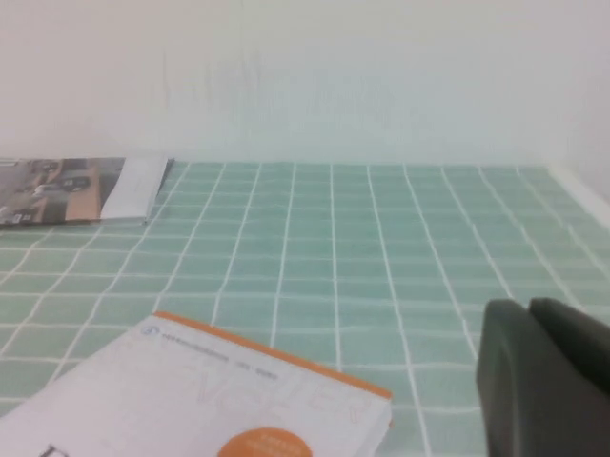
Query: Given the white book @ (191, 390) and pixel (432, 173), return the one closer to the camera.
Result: the white book @ (191, 390)
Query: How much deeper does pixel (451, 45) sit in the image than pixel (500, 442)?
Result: around 59.9 centimeters
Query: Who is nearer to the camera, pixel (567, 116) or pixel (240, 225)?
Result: pixel (240, 225)
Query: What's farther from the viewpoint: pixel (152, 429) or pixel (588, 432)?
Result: pixel (152, 429)
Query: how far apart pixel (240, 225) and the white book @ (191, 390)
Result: around 27.8 centimeters
